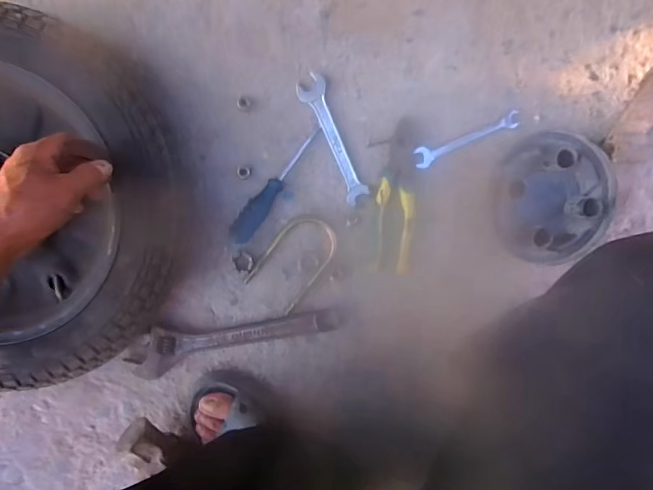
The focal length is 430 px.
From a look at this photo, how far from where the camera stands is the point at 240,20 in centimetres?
54.7

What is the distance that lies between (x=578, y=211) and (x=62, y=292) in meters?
0.661

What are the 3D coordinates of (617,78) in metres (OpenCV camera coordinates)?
(0.373, -0.214, 0.595)

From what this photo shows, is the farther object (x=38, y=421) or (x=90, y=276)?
(x=38, y=421)

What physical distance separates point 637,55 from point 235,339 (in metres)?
0.641

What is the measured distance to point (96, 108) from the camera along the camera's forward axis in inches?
18.36

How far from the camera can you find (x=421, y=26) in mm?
563

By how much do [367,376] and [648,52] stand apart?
0.559 meters

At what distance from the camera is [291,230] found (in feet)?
1.895

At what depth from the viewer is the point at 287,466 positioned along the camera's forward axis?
0.590m

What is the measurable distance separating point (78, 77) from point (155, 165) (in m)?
0.123

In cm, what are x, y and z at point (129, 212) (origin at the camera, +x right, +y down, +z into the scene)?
(-22.8, -3.8, 48.8)

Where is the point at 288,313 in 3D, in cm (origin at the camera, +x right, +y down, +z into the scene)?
(-5.3, 9.4, 58.5)

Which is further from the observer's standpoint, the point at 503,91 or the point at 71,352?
the point at 503,91

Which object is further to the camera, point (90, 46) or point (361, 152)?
point (361, 152)

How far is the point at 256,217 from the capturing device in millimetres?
561

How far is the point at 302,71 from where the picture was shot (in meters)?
0.557

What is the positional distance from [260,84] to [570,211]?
17.20 inches

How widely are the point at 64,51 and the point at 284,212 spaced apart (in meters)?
0.306

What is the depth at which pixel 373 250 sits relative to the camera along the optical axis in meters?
0.582

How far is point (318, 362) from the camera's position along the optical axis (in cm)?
60.8
